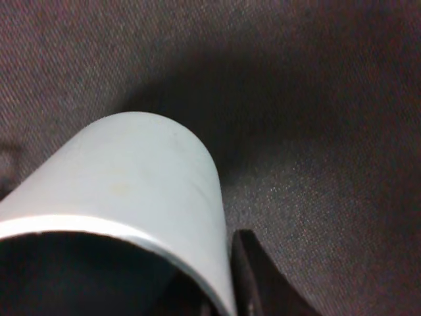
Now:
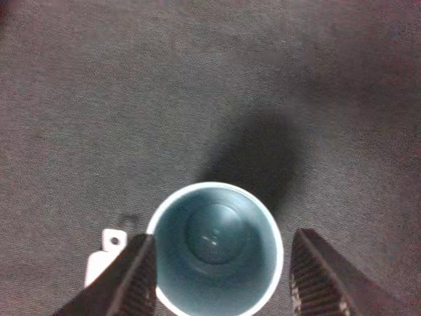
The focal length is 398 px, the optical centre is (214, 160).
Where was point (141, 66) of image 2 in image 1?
out of view
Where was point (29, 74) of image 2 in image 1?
out of view
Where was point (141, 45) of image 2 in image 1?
out of view
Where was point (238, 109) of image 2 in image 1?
out of view
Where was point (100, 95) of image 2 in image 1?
out of view
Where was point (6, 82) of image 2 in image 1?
out of view
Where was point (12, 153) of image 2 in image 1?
out of view
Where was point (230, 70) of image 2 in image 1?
out of view
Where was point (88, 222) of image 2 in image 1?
out of view
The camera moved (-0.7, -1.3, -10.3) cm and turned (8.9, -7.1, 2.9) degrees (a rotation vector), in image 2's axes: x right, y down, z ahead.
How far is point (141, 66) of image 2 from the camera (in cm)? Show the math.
Same point in image 1: out of view, so can't triangulate
Depth ~ 30.5 cm
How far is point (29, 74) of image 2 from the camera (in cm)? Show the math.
Same point in image 1: out of view, so can't triangulate
Depth ~ 30.5 cm
